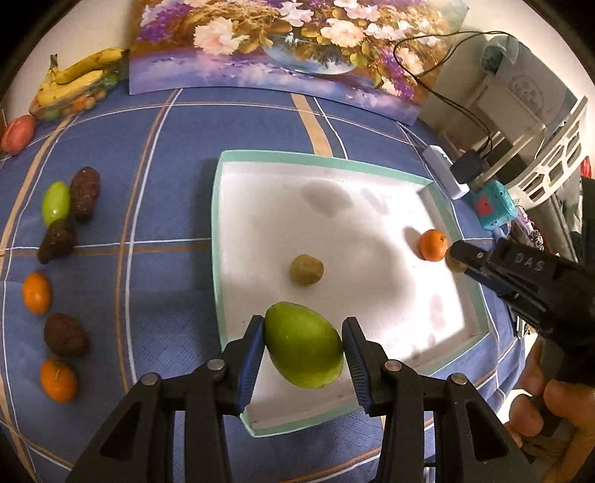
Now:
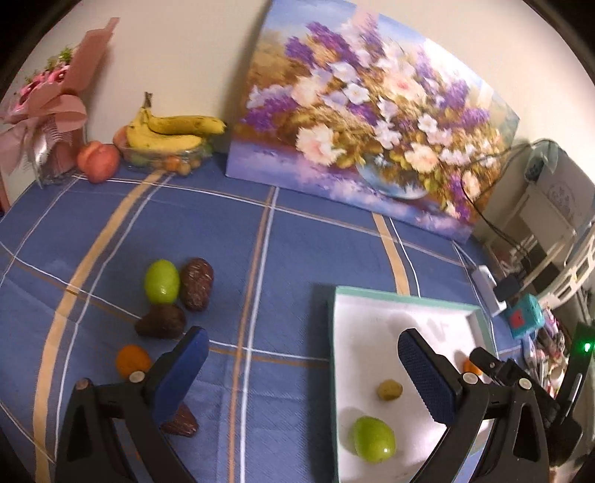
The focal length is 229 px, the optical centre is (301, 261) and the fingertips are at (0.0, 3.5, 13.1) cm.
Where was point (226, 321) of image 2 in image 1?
[111, 221]
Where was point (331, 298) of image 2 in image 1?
[219, 167]
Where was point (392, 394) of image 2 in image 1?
[308, 271]
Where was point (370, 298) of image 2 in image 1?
[273, 162]
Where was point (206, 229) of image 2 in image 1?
[102, 144]
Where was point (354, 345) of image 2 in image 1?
[255, 216]
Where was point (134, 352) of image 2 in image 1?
[33, 279]
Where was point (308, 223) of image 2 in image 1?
[207, 109]
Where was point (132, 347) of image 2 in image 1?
[32, 275]
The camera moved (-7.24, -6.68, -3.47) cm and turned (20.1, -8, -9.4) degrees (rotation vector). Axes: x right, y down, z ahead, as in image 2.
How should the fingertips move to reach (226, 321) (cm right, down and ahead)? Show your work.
In image 1: (111, 221)
Lens distortion: too large to triangulate
Depth by eye ≈ 22.2 cm
Right of the camera ≈ -7.7 cm
Down from the camera ≈ 6.3 cm
Offset = (right, down, depth) − fingertips = (-7.7, 6.3, 22.2) − (0.0, 3.5, 13.1) = (-7.7, 2.8, 9.1) cm
Between the fingers? no
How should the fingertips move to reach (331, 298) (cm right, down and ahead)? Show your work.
In image 1: (219, 167)
Lens distortion: too large to triangulate
Depth by eye ≈ 25.7 cm
Right of the camera ≈ 3.4 cm
Down from the camera ≈ 4.3 cm
Offset = (right, down, depth) − fingertips = (3.4, 4.3, 25.7) − (0.0, 3.5, 13.1) = (3.4, 0.8, 12.6) cm
Between the fingers? no
